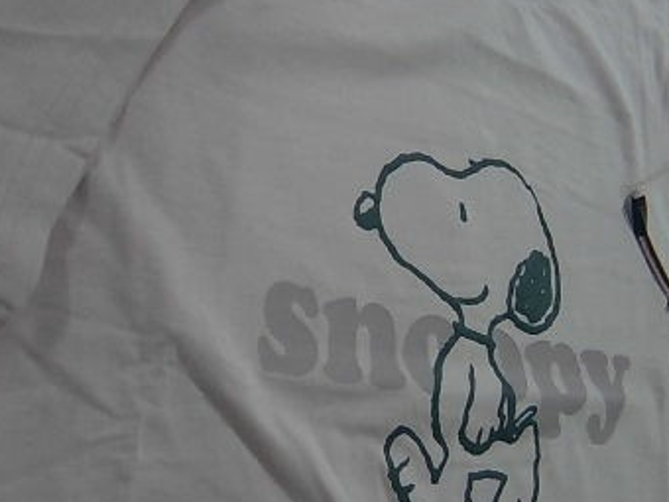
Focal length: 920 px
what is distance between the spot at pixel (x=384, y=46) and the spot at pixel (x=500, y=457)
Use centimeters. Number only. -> 18.2
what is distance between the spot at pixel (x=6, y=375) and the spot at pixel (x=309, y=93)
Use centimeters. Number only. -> 16.4
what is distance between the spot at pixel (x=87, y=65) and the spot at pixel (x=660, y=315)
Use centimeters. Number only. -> 31.8
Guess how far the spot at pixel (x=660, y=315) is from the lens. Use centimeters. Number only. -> 47.9
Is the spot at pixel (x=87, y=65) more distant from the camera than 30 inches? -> No.
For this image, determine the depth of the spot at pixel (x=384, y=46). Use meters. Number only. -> 0.397
